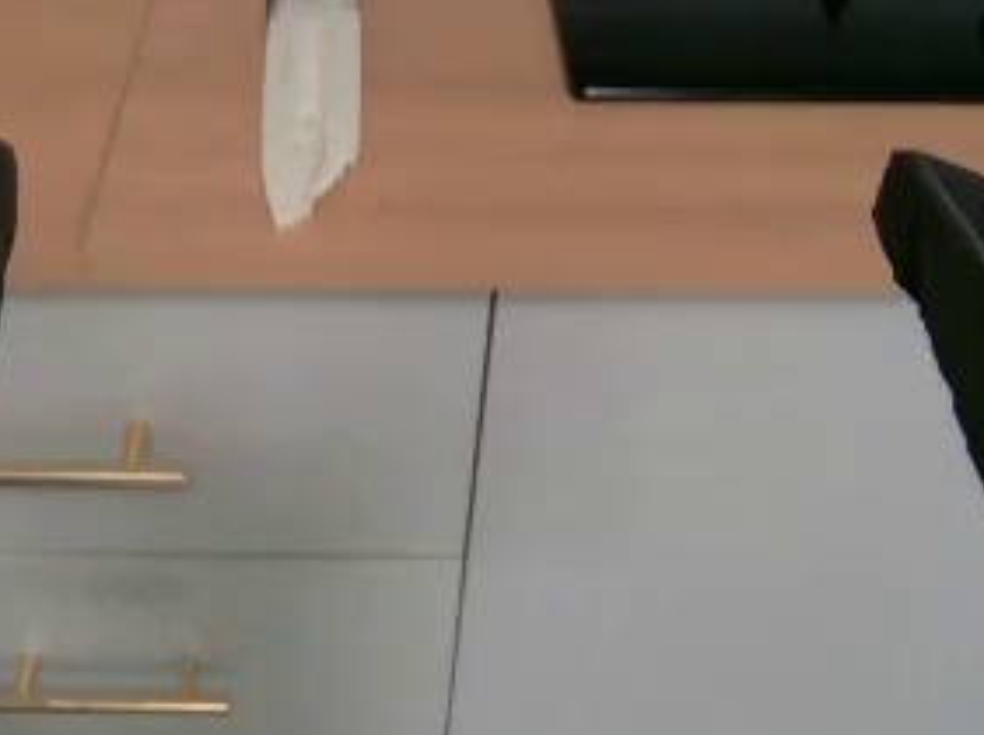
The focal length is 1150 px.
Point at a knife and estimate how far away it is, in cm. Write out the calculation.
Location: (313, 68)
Endpoints: (269, 42), (360, 45)
Span in pixels = √((360 − 269)² + (45 − 42)²) = 91 px
Real span ≈ 3.9 cm
Depth = focal length × real span / span in pixels = 1150 × 3.9 / 91 = 49.3 cm
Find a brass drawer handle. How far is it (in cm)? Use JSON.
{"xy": [141, 474], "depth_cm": 50.4}
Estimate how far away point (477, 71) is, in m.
0.500
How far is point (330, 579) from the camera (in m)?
0.620
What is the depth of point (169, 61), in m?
0.507
